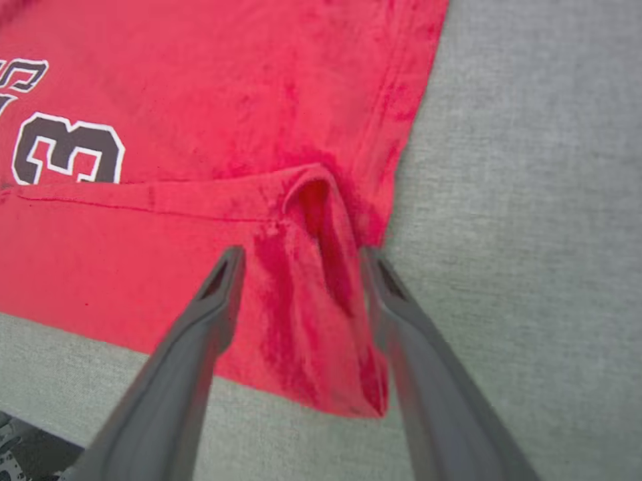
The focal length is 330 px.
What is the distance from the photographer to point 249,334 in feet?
0.449

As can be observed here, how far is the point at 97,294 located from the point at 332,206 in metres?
0.127

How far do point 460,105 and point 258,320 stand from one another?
12.2 cm

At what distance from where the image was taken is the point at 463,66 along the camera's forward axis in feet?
0.456

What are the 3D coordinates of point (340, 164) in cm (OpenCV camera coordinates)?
(0.8, -3.2, 13.5)

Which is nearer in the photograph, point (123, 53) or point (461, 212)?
point (461, 212)

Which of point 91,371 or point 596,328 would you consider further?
point 91,371

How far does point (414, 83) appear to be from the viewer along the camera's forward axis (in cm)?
13.9

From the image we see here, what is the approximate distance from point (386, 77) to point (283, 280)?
9.6cm

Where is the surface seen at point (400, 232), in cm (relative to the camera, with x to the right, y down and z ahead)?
(3.2, -0.3, 13.4)

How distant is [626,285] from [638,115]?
0.065m

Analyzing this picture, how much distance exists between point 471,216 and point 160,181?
138 mm

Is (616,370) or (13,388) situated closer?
(616,370)

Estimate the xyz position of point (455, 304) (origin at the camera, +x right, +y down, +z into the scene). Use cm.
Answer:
(5.1, 2.4, 12.7)

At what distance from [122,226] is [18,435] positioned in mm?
448

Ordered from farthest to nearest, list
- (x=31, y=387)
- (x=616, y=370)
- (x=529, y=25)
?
(x=31, y=387) → (x=529, y=25) → (x=616, y=370)

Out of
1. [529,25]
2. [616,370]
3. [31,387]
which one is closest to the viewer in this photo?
[616,370]

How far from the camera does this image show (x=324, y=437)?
13.3cm

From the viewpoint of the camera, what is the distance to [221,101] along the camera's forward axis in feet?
0.501

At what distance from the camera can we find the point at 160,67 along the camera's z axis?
16.4 centimetres

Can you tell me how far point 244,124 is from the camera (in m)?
0.148

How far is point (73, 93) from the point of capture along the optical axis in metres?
0.171

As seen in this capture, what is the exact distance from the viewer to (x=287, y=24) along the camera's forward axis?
154 millimetres
